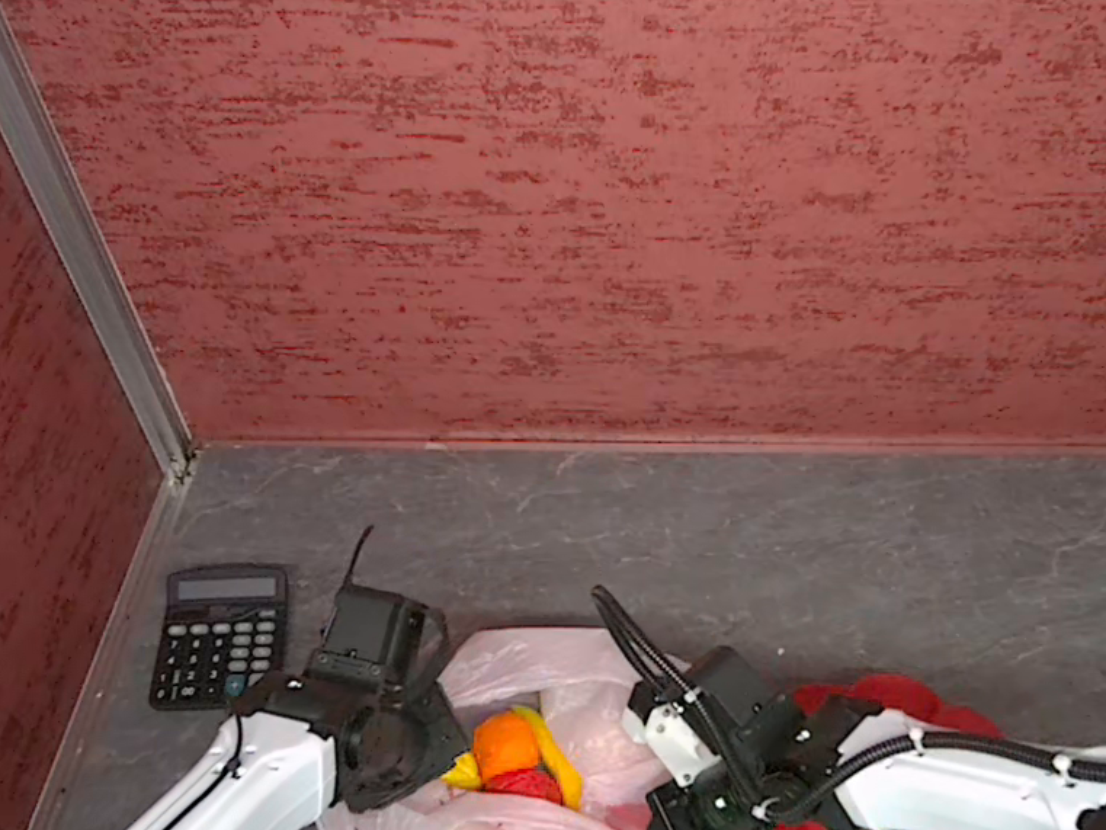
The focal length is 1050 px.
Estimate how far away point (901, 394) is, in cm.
121.0
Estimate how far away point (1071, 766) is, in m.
0.527
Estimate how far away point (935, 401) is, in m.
1.219
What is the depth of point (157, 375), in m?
1.188
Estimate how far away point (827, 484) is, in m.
1.211
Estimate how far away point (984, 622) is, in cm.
109.3
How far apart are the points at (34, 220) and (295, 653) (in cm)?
47.8
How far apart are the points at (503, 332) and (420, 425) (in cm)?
17.7
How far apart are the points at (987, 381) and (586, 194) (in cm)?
51.1
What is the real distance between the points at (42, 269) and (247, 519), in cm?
31.8
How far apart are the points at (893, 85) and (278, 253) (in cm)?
61.6
